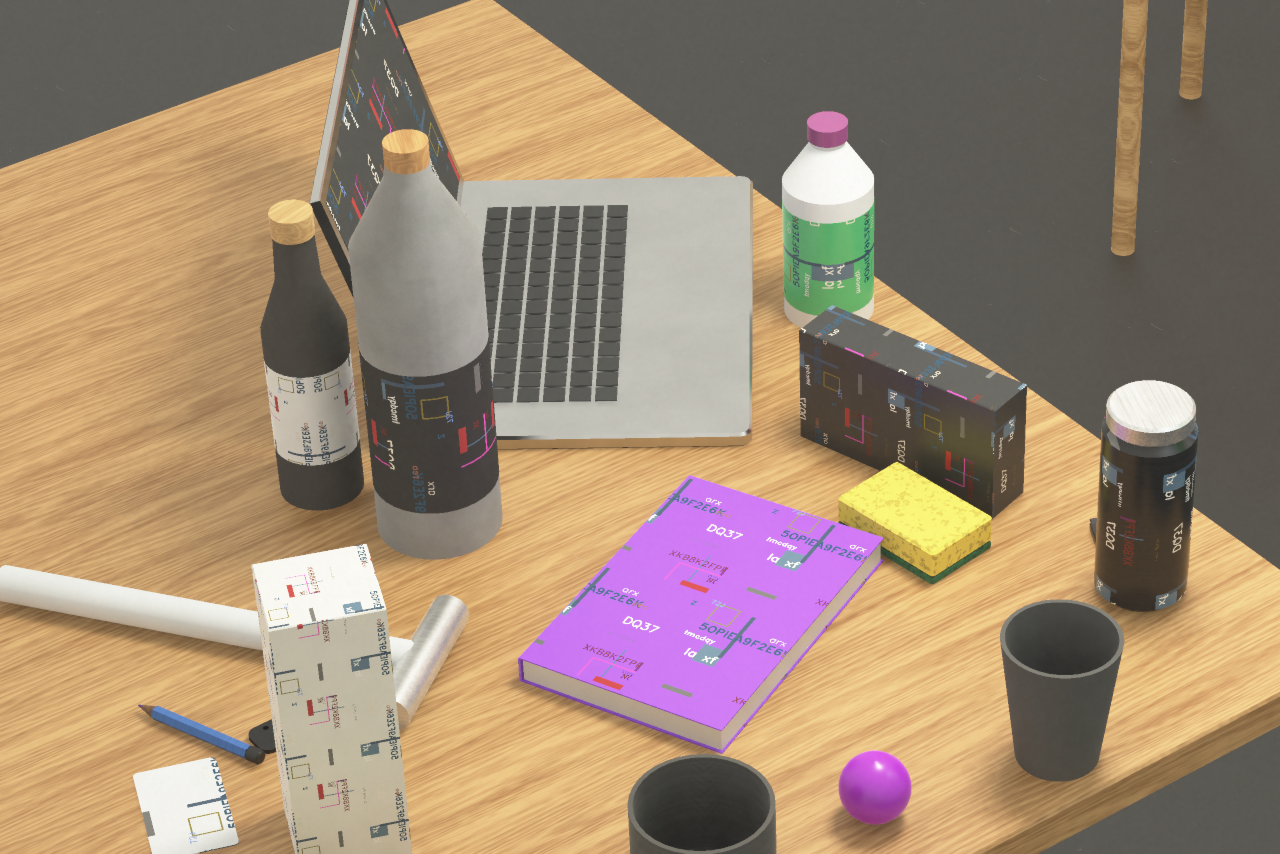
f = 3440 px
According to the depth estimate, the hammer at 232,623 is 230 centimetres from the camera.
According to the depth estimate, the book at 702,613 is 229 centimetres from the camera.
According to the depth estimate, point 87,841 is 216 centimetres from the camera.
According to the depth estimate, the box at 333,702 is 205 centimetres from the camera.
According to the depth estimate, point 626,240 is 267 centimetres from the camera.
